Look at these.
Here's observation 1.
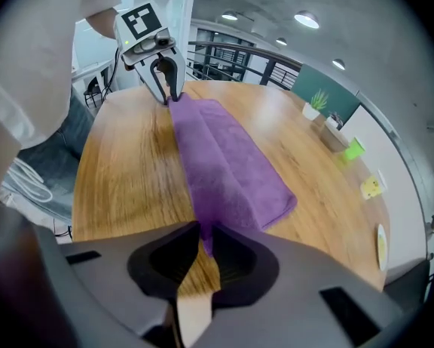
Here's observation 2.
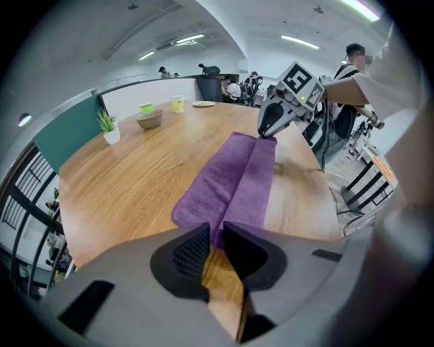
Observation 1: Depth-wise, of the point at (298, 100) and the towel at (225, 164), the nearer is the towel at (225, 164).
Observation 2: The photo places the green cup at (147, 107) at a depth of 0.380 m.
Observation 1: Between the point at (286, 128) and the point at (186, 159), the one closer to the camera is the point at (186, 159).
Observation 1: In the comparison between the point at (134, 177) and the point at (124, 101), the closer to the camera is the point at (134, 177).
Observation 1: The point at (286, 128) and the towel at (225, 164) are 0.226 m apart.
